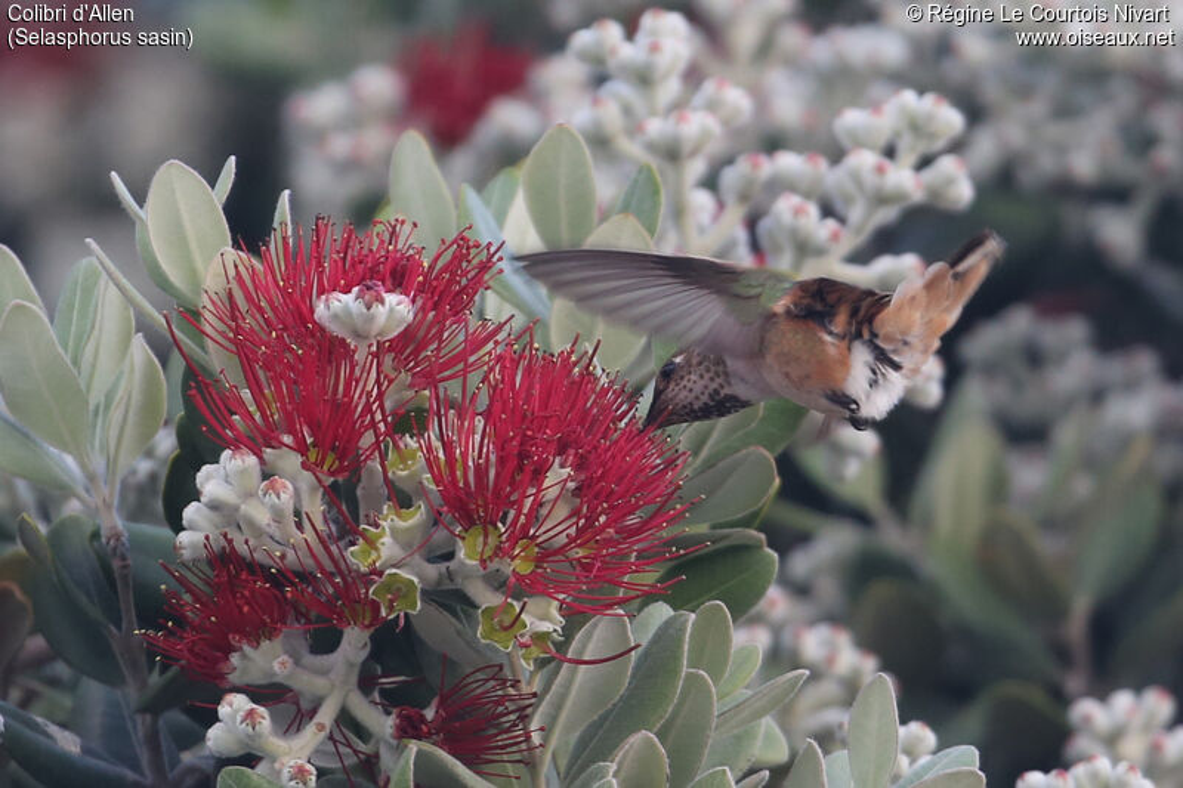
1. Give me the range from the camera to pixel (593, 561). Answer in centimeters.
The camera is 32.9 cm from pixel (593, 561).
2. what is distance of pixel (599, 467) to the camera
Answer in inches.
It's roughly 13.0 in from the lens.
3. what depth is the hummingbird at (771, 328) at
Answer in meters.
Roughly 0.406 m.
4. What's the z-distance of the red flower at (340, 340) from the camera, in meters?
Its depth is about 0.331 m.
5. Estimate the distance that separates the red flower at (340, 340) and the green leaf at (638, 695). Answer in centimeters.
I'd say 6.9 cm.
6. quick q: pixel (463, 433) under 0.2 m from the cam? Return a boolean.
false
